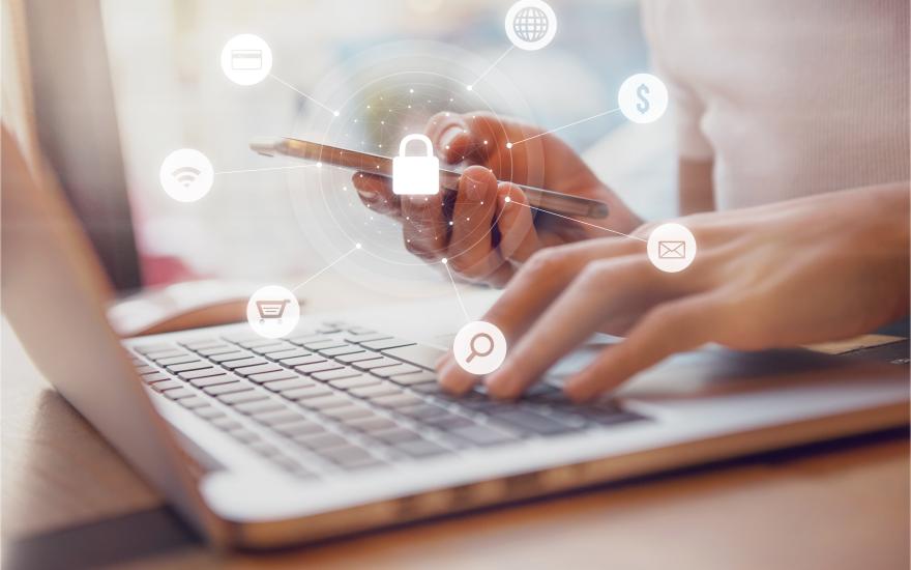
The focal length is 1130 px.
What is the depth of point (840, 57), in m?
0.681
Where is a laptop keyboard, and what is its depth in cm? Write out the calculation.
Position in the image: (347, 397)
Edge pixels: (140, 372), (641, 418)
Size in pixels = sqrt((641 - 140)^2 + (418 - 372)^2) = 503 px
True size: about 17.7 cm
Depth = focal length * true size / size in pixels = 1130 * 17.7 / 503 = 39.8 cm
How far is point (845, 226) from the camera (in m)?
0.471
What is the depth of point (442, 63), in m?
0.550
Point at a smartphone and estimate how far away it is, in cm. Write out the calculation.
Position in the image: (445, 174)
Edge pixels: (253, 140), (607, 211)
Size in pixels = sqrt((607 - 253)^2 + (211 - 140)^2) = 361 px
True size: about 16.1 cm
Depth = focal length * true size / size in pixels = 1130 * 16.1 / 361 = 50.4 cm
